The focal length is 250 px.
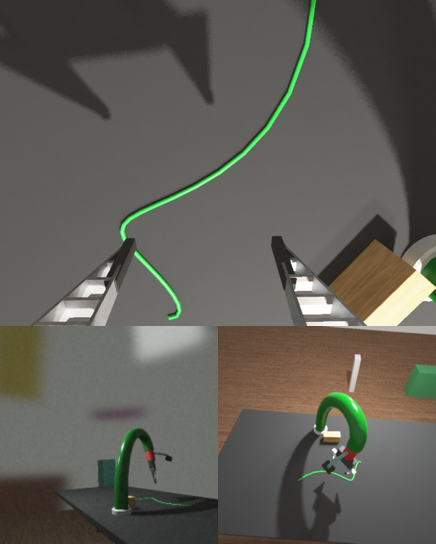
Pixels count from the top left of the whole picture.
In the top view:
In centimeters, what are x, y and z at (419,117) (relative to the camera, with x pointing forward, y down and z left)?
(27.3, -5.0, -22.0)

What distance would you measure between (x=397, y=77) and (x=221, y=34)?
185mm

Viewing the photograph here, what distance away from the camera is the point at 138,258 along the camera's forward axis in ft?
0.857

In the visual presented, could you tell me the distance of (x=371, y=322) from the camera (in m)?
0.267

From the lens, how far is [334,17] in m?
0.230

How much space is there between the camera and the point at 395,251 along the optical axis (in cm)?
32.2

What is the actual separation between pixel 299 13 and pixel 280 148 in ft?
0.403

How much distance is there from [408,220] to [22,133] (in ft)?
1.403

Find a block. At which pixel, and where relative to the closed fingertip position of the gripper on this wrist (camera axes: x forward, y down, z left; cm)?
(381, 287), offset (11.8, 8.6, -18.6)

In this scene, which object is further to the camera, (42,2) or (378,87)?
(378,87)

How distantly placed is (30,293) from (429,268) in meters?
0.452

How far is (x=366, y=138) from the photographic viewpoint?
270 millimetres

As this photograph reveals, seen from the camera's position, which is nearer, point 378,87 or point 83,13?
point 83,13

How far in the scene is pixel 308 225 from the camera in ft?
0.948

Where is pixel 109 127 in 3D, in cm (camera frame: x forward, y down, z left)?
(22.5, -3.2, 9.7)

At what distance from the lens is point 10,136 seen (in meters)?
0.214

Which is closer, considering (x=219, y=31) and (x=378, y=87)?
(x=219, y=31)

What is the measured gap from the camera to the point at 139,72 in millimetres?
217
